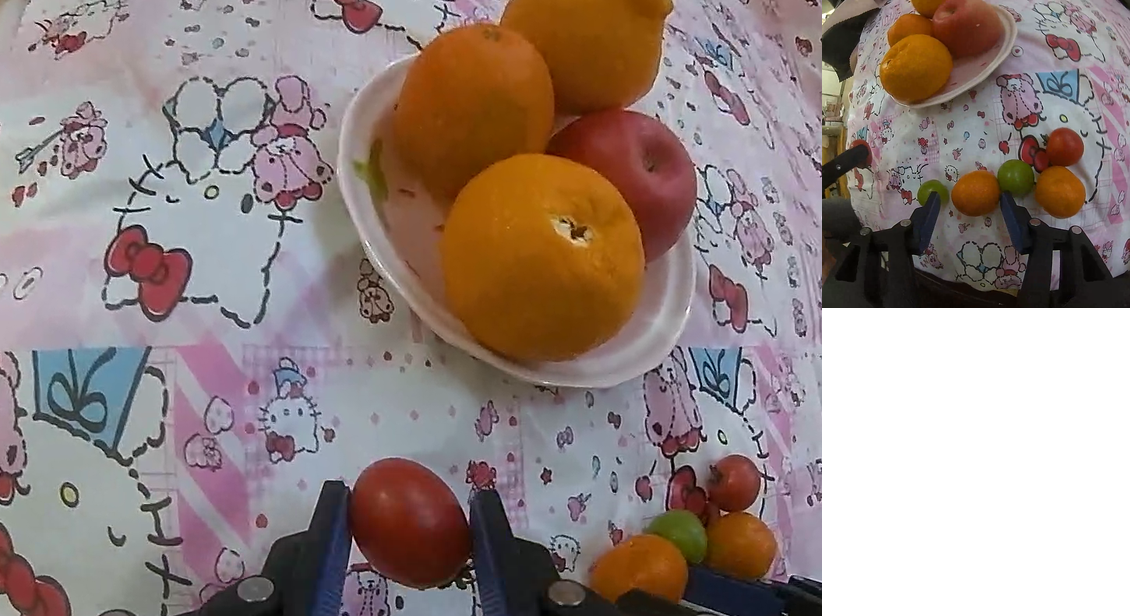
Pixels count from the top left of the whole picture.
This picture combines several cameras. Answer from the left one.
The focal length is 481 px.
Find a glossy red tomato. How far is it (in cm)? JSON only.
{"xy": [409, 519], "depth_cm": 10.8}
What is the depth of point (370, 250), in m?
0.18
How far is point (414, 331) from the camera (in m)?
0.20
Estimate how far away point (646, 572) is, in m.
0.18
